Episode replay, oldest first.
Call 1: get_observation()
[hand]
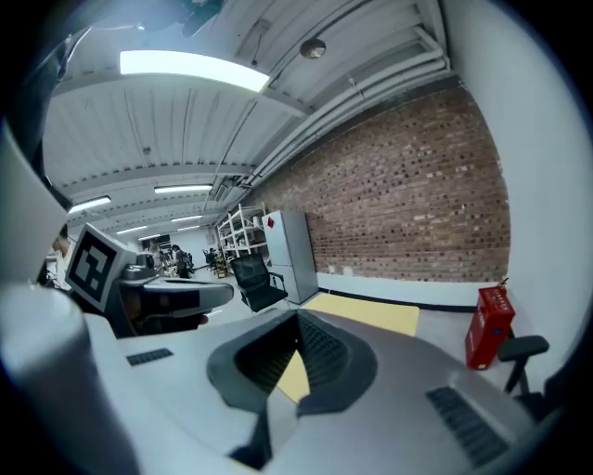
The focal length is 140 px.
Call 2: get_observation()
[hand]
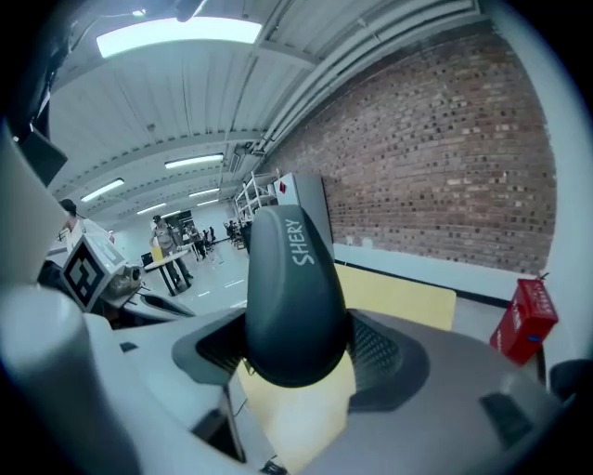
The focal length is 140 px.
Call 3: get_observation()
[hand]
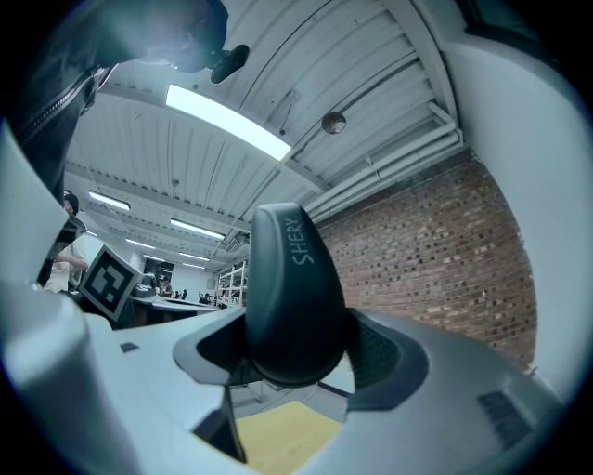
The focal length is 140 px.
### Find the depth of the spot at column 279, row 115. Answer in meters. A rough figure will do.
1.1

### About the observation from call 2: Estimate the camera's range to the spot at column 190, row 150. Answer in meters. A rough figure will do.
2.2

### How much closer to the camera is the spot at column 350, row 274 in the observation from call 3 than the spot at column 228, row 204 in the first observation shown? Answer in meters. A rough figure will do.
3.0

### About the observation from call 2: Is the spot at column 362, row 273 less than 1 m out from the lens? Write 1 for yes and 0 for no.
1

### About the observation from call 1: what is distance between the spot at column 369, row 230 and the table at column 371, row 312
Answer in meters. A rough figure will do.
1.3

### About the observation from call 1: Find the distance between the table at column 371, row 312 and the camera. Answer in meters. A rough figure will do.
0.6

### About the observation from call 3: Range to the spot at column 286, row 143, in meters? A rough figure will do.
1.1

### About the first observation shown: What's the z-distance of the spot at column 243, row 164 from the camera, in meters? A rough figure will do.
2.8

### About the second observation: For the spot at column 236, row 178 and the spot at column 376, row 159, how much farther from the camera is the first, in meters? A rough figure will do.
3.1

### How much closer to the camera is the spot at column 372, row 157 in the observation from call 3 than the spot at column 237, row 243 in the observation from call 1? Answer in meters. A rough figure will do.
2.3

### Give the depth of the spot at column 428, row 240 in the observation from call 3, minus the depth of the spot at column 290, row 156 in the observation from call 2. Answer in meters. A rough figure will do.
-1.5

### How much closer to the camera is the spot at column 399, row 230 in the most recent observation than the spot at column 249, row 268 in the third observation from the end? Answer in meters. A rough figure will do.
0.5

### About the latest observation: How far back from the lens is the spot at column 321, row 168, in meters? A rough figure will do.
1.8

